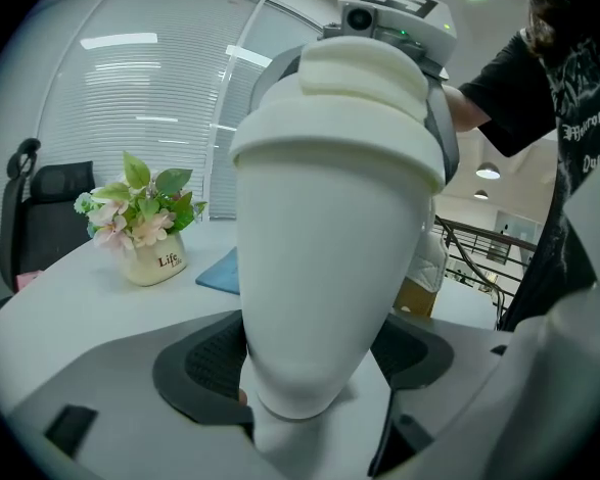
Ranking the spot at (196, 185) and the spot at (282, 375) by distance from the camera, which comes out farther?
spot at (196, 185)
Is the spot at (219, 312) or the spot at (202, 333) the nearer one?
spot at (202, 333)
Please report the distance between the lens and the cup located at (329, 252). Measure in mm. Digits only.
37
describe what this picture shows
A fisheye view of a gripper around a large white cup-shaped object over a white table, with a potted flower arrangement, an office chair and a person in a black T-shirt nearby.
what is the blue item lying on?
the white table
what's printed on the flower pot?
It has the word "Life" on it in dark lettering.
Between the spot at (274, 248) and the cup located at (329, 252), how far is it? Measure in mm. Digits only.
15
